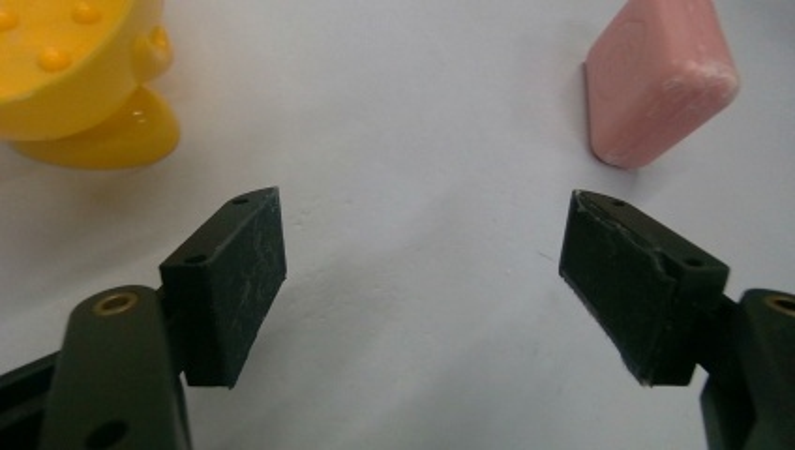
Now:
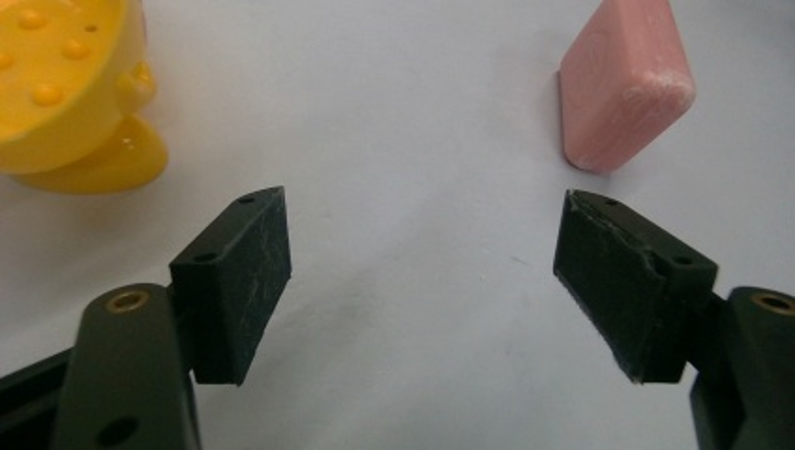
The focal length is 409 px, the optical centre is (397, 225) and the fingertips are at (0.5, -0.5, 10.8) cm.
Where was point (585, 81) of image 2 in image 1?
[617, 72]
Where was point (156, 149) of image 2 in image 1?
[168, 124]
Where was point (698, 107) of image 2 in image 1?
[739, 101]
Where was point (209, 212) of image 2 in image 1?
[221, 194]
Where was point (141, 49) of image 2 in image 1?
[159, 12]
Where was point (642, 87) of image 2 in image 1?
[684, 77]
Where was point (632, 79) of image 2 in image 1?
[673, 69]
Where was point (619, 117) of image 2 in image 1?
[656, 109]
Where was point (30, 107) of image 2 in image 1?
[35, 71]
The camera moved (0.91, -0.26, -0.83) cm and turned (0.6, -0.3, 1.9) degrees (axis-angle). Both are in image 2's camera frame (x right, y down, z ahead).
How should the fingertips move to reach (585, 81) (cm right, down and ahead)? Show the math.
Match in image 1: (617, 72)
Lens distortion: small
With the camera's turn undone = (617, 72) rotated by (-0.6, 0.3, -1.9) degrees = (614, 69)
Shift in x = 614 − 585 = 29 px
Pixels from centre = 614 − 397 = 217 px
Depth = (focal length × move right − pixels from centre × move ahead) / shift = (409 × 0.91 − 217 × (-0.83)) / 29 = (372.19 − (-180.11)) / 29 = 552.3 / 29 = 19.0 cm
Right of the camera = (x − centre x) × depth / focal length = (585 − 397) × 19.0 / 409 = 8.7 cm
Down from the camera = (y − centre y) × depth / focal length = (81 − 225) × 19.0 / 409 = -6.7 cm
Offset = (right, down, depth) − fingertips = (8.7, -6.7, 19.0) − (0.5, -0.5, 10.8) = (8.2, -6.2, 8.2) cm
Between the fingers? no
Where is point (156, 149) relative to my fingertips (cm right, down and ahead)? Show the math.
Match in image 1: (168, 124)
Lens distortion: small
With the camera's turn undone = (168, 124) rotated by (-0.6, 0.3, -1.9) degrees = (168, 136)
Shift in y = 136 − 149 = -13 px
Pixels from centre = 136 − 225 = -89 px
Depth = (focal length × move down − pixels from centre × move ahead) / shift = (409 × (-0.26) − (-89) × (-0.83)) / (-13) = (-106.34 − 73.87) / (-13) = -180.21 / (-13) = 13.9 cm
Right of the camera = (x − centre x) × depth / focal length = (156 − 397) × 13.9 / 409 = -8.2 cm
Down from the camera = (y − centre y) × depth / focal length = (149 − 225) × 13.9 / 409 = -2.6 cm
Offset = (right, down, depth) − fingertips = (-8.2, -2.6, 13.9) − (0.5, -0.5, 10.8) = (-8.7, -2.1, 3.1) cm
Between the fingers? no
